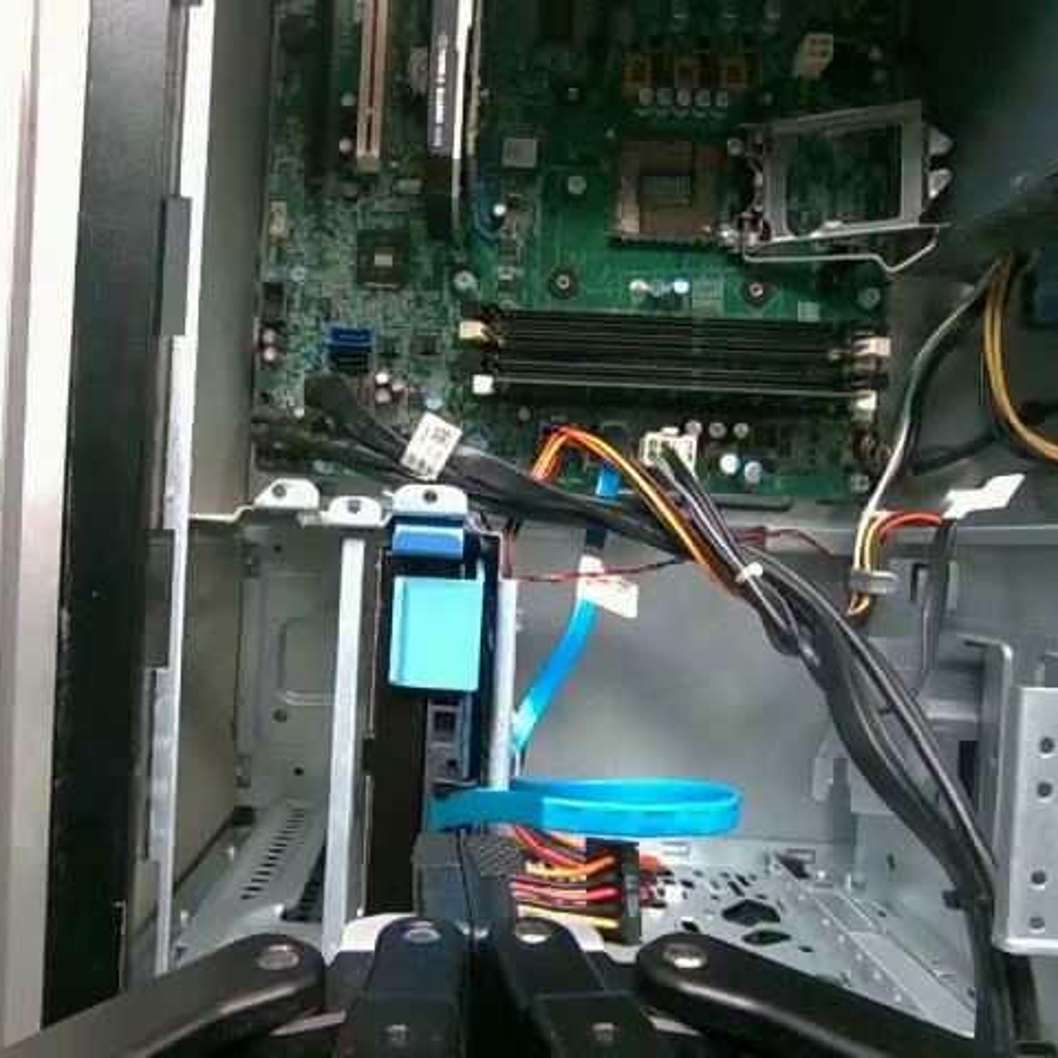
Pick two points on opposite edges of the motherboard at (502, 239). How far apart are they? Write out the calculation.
Real size ≈ 24.1 cm
Opposite edges: (264, 230), (905, 255)
Size in pixels = sqrt((905 - 264)^2 + (255 - 230)^2) = 641 px
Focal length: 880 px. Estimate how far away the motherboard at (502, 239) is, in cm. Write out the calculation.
Distance from the camera = focal length * real size / size in pixels = 880 * 24.1 / 641 = 33.1 cm
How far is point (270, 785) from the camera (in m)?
0.36
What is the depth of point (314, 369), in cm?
34.9
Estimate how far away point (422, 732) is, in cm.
21.1
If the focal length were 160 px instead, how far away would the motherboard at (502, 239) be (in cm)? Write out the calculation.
Distance from the camera = focal length * real size / size in pixels = 160 * 24.1 / 641 = 6.0 cm
